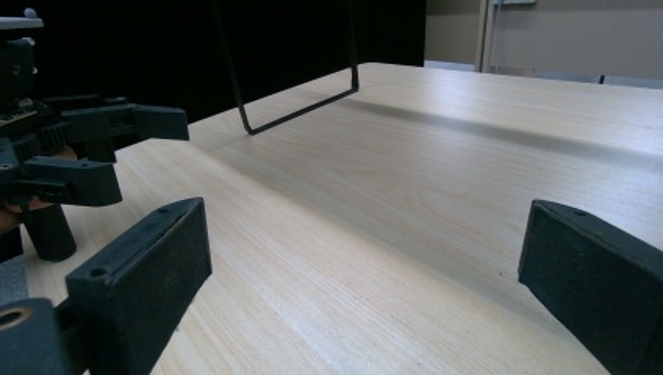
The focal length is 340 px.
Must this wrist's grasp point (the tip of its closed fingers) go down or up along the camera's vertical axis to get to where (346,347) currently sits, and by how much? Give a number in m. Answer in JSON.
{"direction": "down", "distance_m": 0.074}

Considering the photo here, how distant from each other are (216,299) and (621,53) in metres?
1.67

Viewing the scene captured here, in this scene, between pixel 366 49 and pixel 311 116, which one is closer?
pixel 311 116

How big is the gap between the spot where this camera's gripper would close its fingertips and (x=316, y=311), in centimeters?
10.3

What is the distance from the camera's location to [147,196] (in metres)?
0.33

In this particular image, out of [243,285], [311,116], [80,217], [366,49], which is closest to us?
[243,285]

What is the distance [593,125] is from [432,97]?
0.620ft

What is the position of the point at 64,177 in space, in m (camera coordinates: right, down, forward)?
(-0.133, -0.005, 0.169)

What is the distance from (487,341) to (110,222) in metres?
0.30

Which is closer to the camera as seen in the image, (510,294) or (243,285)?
(510,294)

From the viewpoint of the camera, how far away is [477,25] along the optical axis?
1.60m

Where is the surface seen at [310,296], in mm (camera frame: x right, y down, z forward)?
(-12, 64, 201)

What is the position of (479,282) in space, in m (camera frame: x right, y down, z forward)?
(0.085, 0.054, 0.195)

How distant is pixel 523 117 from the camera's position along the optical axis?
375 millimetres

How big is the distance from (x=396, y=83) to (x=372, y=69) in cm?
11.4

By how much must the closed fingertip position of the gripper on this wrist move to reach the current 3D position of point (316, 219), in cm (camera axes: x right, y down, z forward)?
(-2.0, 1.8, 15.3)

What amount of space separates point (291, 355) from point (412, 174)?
189mm

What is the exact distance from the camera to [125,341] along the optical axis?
63mm

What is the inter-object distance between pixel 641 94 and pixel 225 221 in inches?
18.78

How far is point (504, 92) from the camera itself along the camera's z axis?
1.483 ft

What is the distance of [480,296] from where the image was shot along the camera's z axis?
18.6 cm

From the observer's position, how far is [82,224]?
0.984ft

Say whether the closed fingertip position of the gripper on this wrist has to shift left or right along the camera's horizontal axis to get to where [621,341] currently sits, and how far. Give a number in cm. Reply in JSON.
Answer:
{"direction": "right", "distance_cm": 4.1}

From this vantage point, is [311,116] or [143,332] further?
[311,116]

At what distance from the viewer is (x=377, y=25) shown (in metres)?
1.10

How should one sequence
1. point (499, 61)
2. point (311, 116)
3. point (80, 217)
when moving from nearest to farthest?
point (80, 217) → point (311, 116) → point (499, 61)

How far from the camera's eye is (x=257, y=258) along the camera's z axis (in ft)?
0.77
